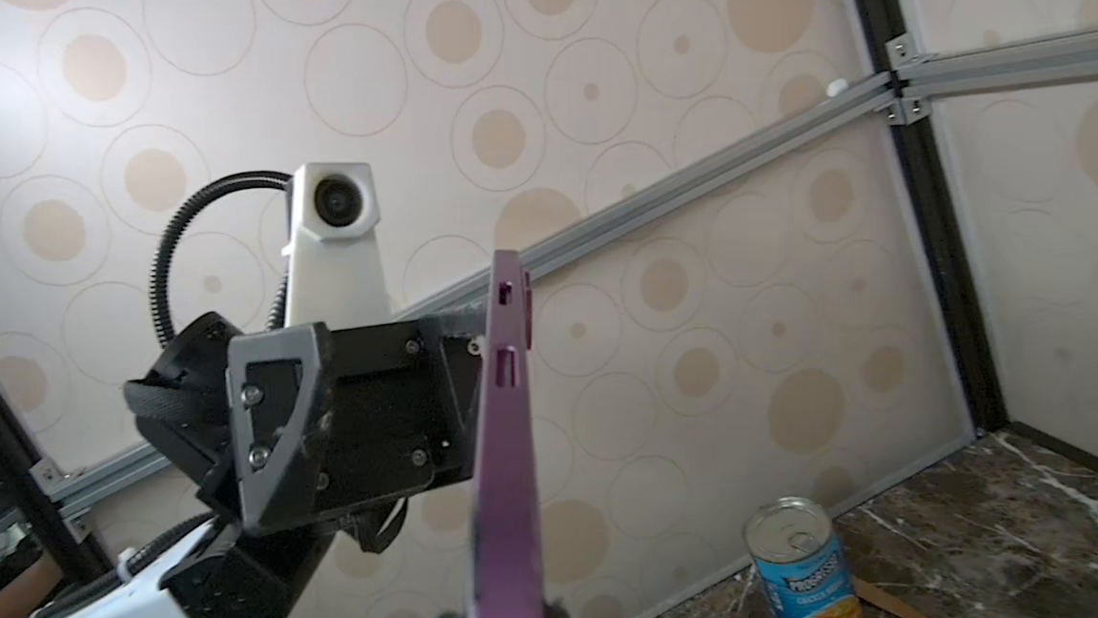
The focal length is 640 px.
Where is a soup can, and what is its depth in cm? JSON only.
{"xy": [802, 572], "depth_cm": 59.4}
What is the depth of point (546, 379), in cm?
74.6
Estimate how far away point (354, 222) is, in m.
0.289
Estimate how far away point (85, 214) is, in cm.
64.1
